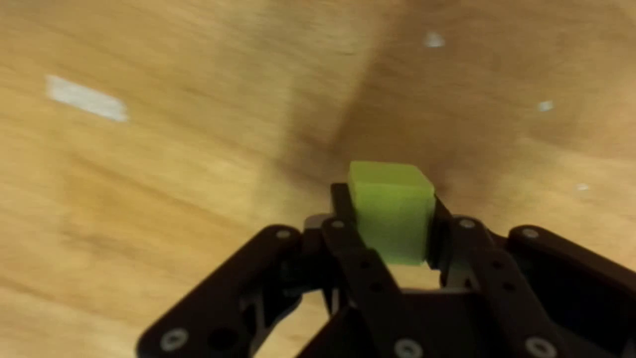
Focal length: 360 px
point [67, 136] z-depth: 8.4 in
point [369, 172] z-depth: 6.2 in
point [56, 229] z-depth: 9.5 in
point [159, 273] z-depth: 9.7 in
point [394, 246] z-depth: 5.6 in
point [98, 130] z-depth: 8.3 in
